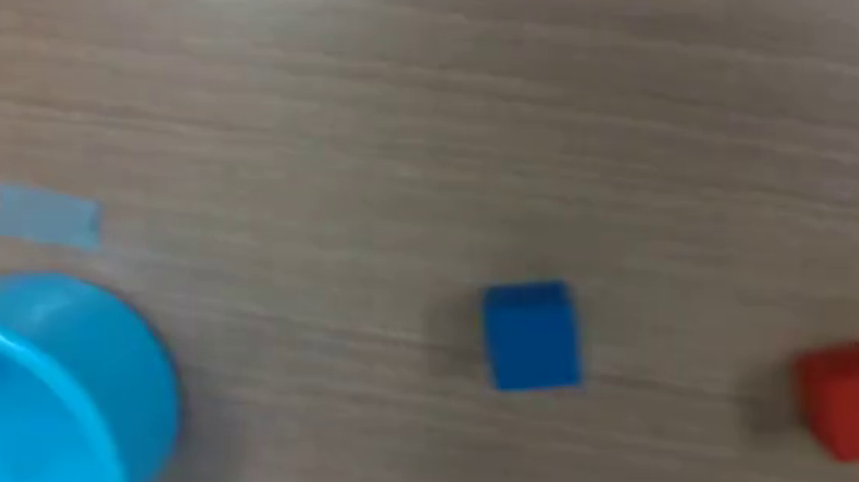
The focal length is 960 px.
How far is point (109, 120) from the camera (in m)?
0.300
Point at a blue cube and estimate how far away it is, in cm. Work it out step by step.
Position in the image: (533, 335)
Edge pixels: (483, 340), (579, 332)
Size in the image = √((579 − 483)² + (340 − 332)²) = 96 px
Physical size ≈ 2.7 cm
Depth = focal length × physical size / size in the image = 960 × 2.7 / 96 = 27.0 cm
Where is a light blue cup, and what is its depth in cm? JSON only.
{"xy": [7, 441], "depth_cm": 31.7}
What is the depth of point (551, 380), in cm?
27.8
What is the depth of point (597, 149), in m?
0.293
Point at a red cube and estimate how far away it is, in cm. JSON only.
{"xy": [850, 401], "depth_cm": 27.7}
